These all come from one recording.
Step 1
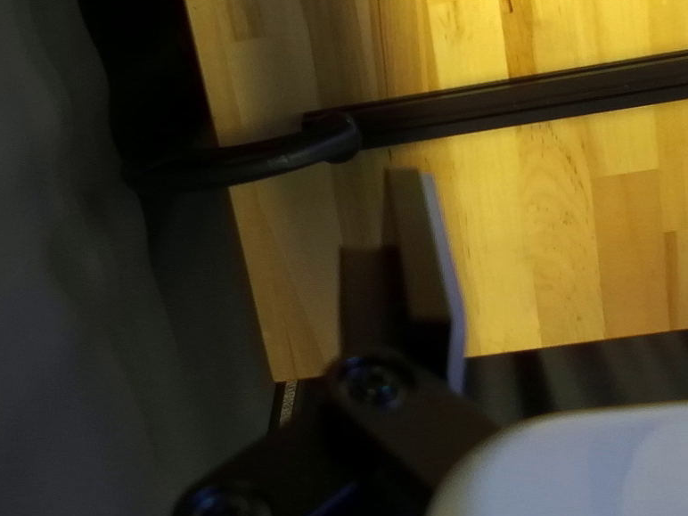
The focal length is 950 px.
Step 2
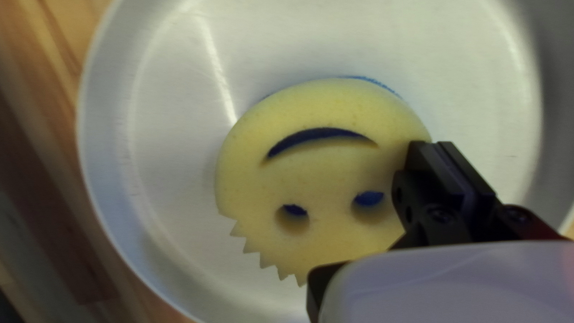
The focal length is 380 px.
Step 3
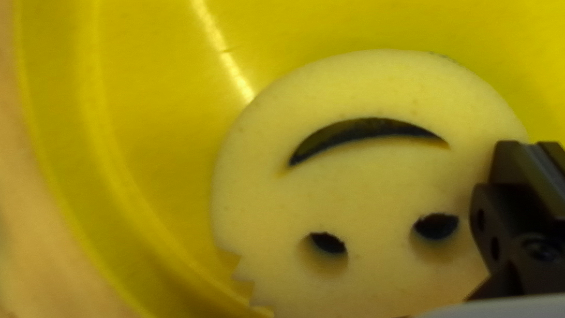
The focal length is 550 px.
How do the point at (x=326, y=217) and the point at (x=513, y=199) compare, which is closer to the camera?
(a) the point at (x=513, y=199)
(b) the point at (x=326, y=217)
(a) the point at (x=513, y=199)

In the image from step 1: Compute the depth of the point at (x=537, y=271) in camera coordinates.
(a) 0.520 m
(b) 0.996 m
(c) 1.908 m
(a) 0.520 m

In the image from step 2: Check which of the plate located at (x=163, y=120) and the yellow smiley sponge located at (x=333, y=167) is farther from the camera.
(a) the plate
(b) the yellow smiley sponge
(a) the plate

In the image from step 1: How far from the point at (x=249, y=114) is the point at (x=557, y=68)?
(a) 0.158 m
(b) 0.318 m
(a) 0.158 m

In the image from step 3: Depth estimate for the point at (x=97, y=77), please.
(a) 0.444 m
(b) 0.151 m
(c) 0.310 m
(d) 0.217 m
(d) 0.217 m

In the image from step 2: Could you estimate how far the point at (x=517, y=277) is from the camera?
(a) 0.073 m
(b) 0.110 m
(a) 0.073 m

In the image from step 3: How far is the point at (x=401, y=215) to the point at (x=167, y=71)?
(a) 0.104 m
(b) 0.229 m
(a) 0.104 m

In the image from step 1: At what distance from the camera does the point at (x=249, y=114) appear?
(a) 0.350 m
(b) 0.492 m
(b) 0.492 m

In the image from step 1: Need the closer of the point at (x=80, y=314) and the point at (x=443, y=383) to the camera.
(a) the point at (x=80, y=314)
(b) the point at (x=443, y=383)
(b) the point at (x=443, y=383)

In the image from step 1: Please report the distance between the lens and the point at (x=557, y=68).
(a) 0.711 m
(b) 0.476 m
(b) 0.476 m

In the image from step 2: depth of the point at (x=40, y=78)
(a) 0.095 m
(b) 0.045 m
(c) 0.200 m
(c) 0.200 m

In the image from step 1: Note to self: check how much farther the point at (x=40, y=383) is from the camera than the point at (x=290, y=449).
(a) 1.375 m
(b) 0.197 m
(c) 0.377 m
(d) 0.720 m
(c) 0.377 m

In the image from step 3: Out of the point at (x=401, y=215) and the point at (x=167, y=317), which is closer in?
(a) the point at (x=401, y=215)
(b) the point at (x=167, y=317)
(a) the point at (x=401, y=215)

